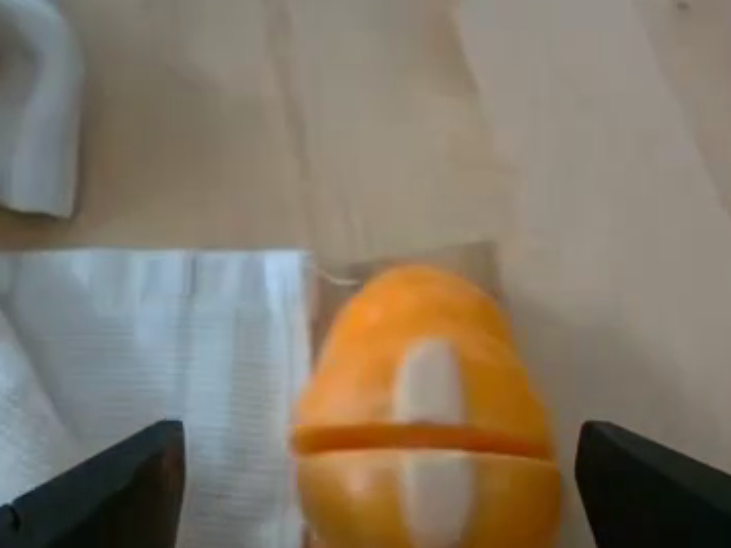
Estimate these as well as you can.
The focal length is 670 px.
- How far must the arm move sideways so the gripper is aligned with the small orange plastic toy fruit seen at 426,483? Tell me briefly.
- Just about 3 mm right.
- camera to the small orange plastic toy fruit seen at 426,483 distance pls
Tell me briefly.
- Roughly 93 mm.
